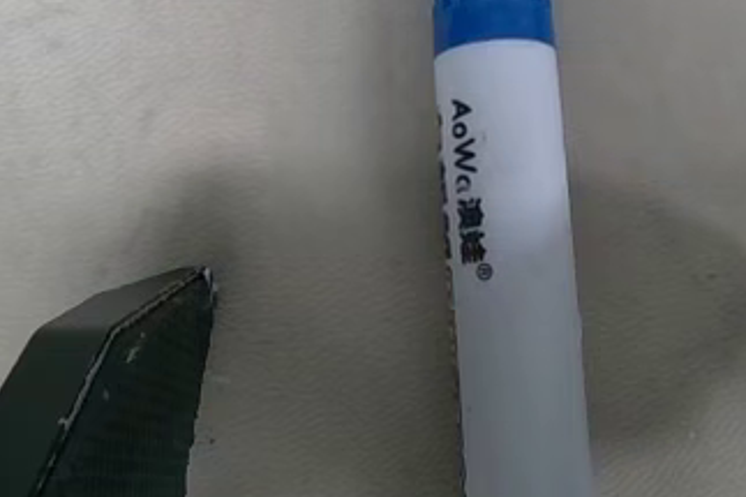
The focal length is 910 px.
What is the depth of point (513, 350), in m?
0.092
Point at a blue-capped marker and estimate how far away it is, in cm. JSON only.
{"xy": [525, 442], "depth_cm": 9.1}
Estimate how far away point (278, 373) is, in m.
0.102
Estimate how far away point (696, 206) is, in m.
0.109
